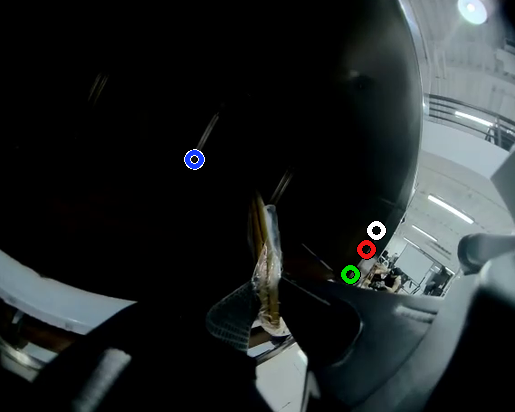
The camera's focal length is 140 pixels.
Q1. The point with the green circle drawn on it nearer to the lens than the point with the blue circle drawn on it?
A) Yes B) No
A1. A

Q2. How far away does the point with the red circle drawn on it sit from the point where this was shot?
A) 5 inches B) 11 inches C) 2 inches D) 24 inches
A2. B

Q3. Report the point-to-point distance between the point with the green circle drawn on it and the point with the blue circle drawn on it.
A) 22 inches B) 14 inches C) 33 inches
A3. A

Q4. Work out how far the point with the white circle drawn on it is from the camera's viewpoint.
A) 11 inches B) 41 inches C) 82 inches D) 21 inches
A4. A

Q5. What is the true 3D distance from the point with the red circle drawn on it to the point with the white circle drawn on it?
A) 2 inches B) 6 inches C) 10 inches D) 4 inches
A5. A

